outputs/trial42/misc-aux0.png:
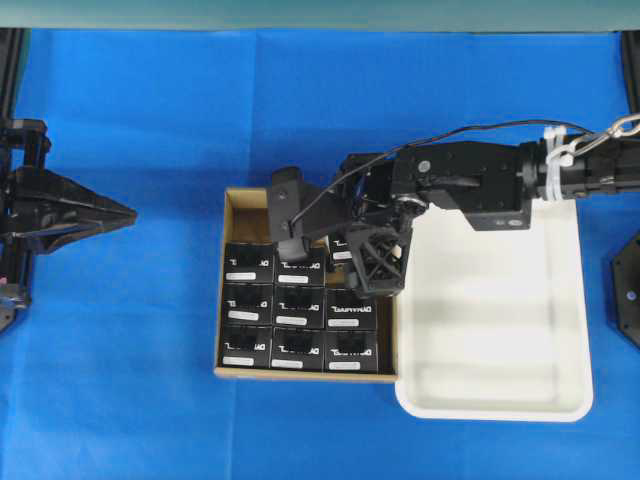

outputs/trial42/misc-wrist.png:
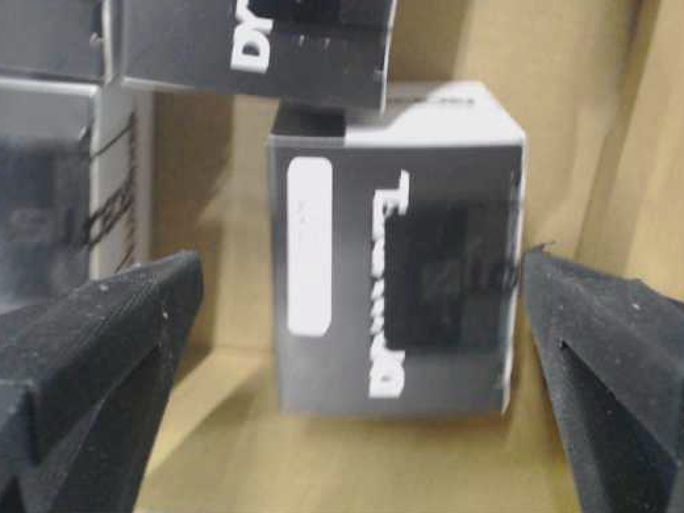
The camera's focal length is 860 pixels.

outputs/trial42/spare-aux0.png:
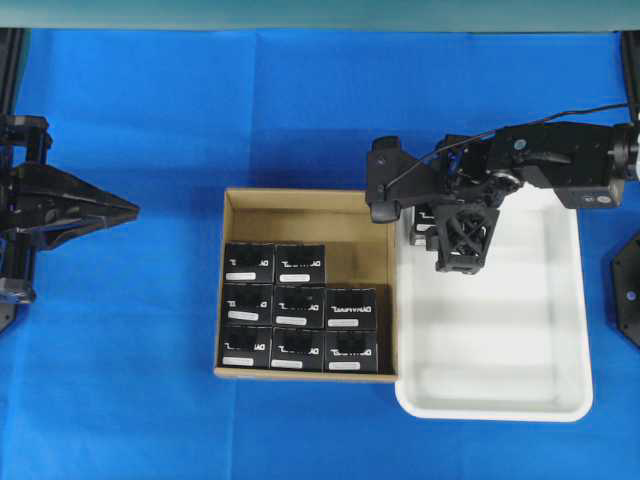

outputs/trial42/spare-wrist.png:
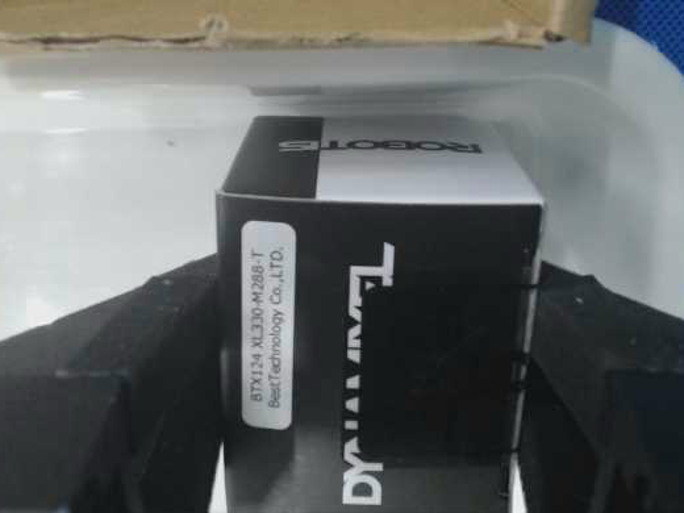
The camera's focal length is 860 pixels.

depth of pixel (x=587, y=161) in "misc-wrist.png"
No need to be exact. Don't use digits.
Twenty-one centimetres.
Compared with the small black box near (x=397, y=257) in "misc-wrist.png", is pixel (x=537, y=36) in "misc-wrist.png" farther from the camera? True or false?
True.
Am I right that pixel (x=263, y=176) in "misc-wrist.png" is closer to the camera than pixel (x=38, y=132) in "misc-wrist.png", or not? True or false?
False.
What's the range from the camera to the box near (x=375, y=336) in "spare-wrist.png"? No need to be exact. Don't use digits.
Thirteen centimetres.
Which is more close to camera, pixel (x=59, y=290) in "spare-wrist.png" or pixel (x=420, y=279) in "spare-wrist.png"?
Pixel (x=420, y=279) in "spare-wrist.png".
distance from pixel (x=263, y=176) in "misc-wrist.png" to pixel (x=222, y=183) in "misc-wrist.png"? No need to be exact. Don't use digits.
One centimetre.
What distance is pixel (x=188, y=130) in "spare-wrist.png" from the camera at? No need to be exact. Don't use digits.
Eighteen centimetres.
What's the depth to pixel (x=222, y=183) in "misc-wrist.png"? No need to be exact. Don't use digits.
Twenty-one centimetres.
